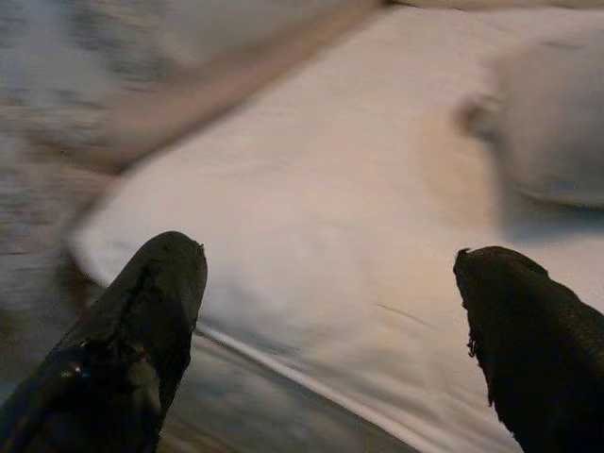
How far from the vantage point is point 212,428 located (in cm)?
49.1

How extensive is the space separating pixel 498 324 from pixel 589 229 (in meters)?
0.37

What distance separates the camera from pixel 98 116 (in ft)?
1.48

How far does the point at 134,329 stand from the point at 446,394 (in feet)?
0.93

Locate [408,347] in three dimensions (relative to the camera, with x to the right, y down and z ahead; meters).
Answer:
(0.087, 0.099, 0.305)

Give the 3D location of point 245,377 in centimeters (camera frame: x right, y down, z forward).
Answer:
(-5.2, 15.0, 37.4)

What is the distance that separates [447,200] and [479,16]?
85.9 centimetres

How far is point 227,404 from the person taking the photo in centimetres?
42.0

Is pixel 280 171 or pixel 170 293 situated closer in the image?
pixel 170 293

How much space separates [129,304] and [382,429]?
11.56 inches

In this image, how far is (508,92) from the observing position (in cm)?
42.6

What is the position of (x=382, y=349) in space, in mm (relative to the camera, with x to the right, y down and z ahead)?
(67, 102, 309)

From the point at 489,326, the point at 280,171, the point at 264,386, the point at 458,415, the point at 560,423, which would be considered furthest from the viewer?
the point at 280,171

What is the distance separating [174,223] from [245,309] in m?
0.13

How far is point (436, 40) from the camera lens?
88.1 cm

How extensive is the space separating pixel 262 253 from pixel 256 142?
213 millimetres

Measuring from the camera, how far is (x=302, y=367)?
0.33 metres

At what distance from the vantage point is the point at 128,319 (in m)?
0.07

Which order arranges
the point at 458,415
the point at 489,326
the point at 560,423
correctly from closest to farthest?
the point at 560,423 < the point at 489,326 < the point at 458,415

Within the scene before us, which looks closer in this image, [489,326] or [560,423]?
[560,423]

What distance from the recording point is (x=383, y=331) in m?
0.31

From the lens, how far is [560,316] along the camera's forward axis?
0.218 ft

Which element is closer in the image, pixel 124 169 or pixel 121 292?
pixel 121 292
